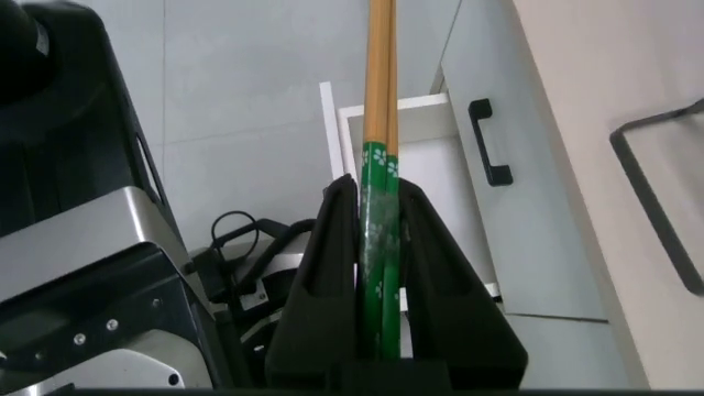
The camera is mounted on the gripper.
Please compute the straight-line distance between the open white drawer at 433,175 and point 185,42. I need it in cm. The distance separating the open white drawer at 433,175 and point 185,42 is roughly 105.9 cm.
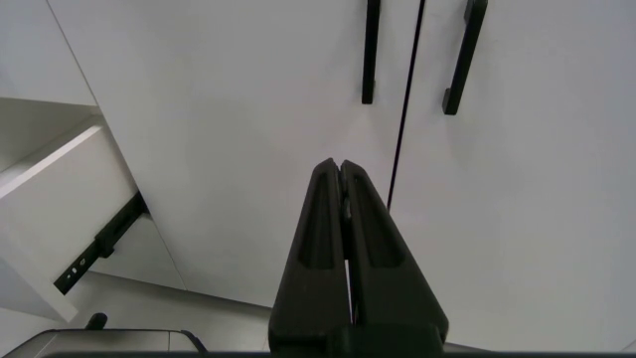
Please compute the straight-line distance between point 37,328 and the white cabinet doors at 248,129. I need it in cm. The distance separating point 37,328 and the white cabinet doors at 248,129 is roughly 72.4 cm.
